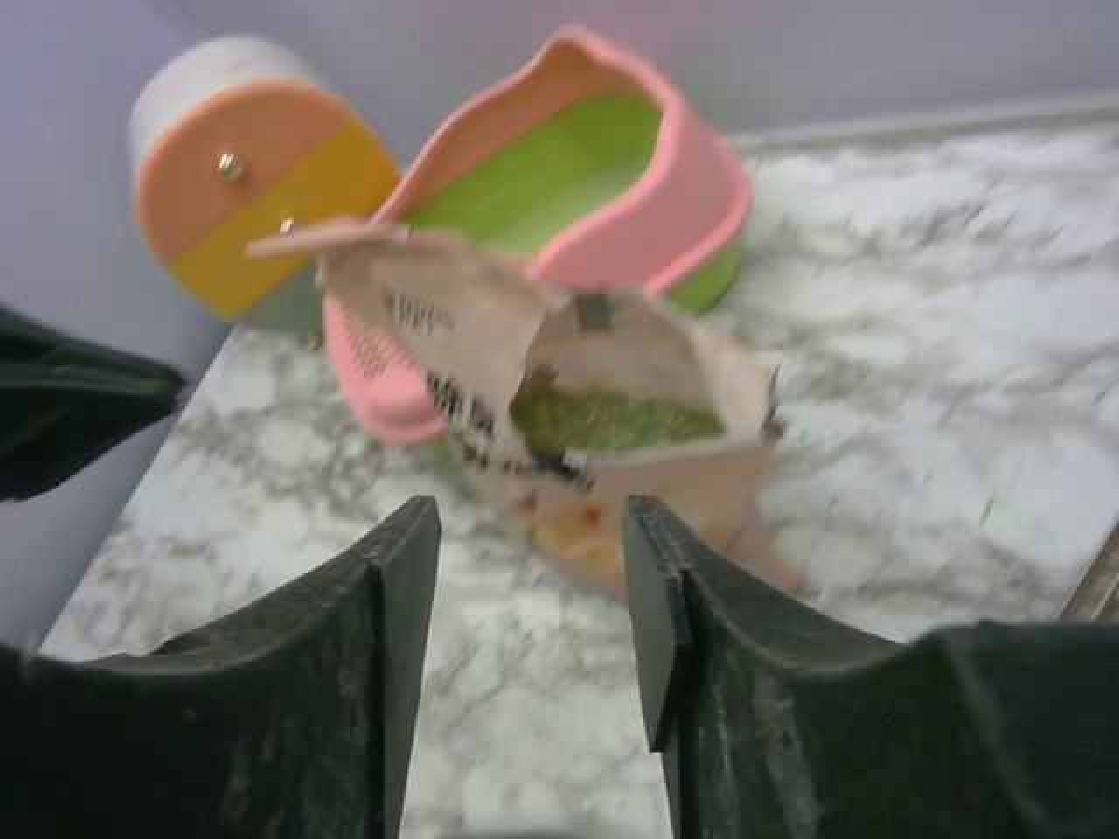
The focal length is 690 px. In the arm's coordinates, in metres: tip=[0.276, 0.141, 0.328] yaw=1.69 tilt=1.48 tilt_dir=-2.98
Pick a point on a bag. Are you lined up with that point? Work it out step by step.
Bag: at (492, 336)
Spot straight below the gripper: (773, 734)
Offset right in the picture: about -0.058 m
Offset up in the picture: about 0.131 m
Picture right, in the arm's axes = (cos(yaw), sin(yaw)) = (cos(1.69), sin(1.69)) = (-0.119, 0.993)
Picture up, in the arm's axes = (-sin(yaw), cos(yaw)) = (-0.993, -0.119)
Move = offset right * picture right + offset up * picture up = -0.058 * (-0.119, 0.993) + 0.131 * (-0.993, -0.119) = (-0.123, -0.073) m
Target = tip + move = (0.276, 0.141) + (-0.123, -0.073) = (0.153, 0.068) m
Length of the move = sqrt((-0.123)^2 + (-0.073)^2) = 0.143 m
Lined up (within 0.02 m)? 0.143 >= 0.02, so no
